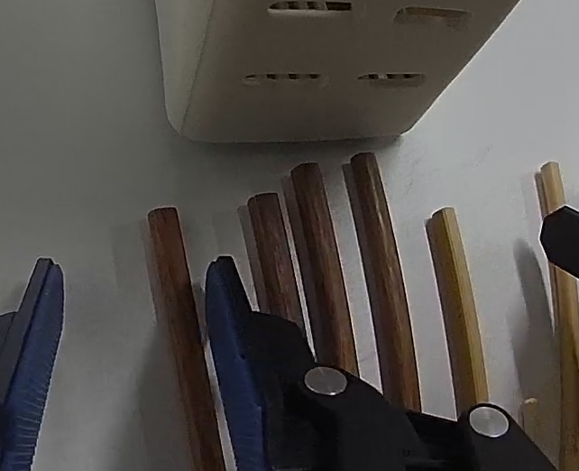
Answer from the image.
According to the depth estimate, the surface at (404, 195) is 15.9 cm from the camera.
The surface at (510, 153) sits 17.3 cm from the camera.
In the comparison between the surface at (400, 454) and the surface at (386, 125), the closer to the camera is the surface at (400, 454).
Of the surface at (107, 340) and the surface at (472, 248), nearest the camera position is the surface at (107, 340).
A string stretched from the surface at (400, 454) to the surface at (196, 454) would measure 6.4 cm.
